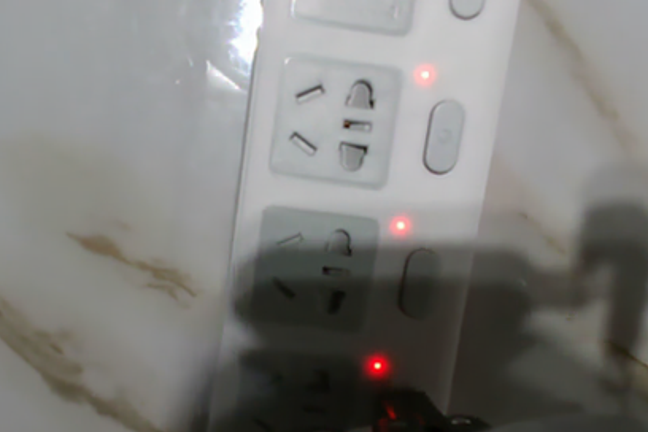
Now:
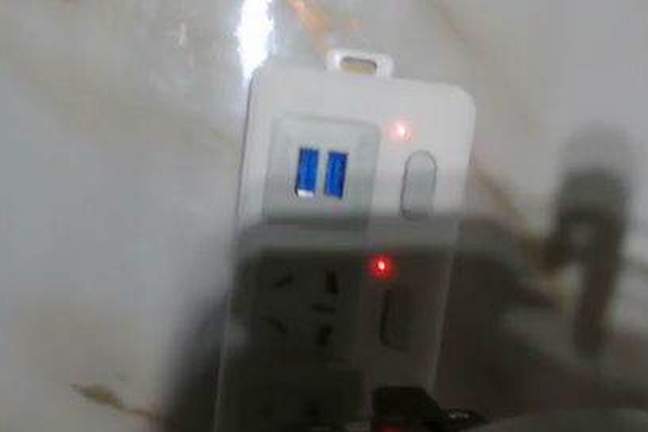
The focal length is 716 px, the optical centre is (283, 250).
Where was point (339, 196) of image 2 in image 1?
out of view
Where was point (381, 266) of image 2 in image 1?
[419, 68]
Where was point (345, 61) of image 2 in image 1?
out of view
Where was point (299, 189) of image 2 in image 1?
out of view
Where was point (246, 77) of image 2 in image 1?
out of view
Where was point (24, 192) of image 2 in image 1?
[13, 8]
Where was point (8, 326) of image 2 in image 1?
out of view
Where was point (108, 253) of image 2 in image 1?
[108, 79]
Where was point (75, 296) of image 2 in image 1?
[71, 129]
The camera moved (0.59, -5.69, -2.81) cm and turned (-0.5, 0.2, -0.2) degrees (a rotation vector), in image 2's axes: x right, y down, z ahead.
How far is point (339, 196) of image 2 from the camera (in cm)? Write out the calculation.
In image 1: out of view, so can't triangulate
Estimated depth ≈ 22.4 cm
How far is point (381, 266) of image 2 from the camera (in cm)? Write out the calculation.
In image 1: (419, 68)
Lens distortion: small
With the camera's turn undone = (419, 68) rotated by (0.5, -0.2, 0.2) degrees = (417, 62)
Shift in y = 62 - 266 = -204 px
Pixels from centre = 62 - 250 = -188 px
Depth = (focal length × move down - pixels from centre × move ahead) / shift = (716 × (-5.69) - (-188) × (-2.81)) / (-204) = (-4074.04 - 528.28) / (-204) = -4602.32 / (-204) = 22.6 cm
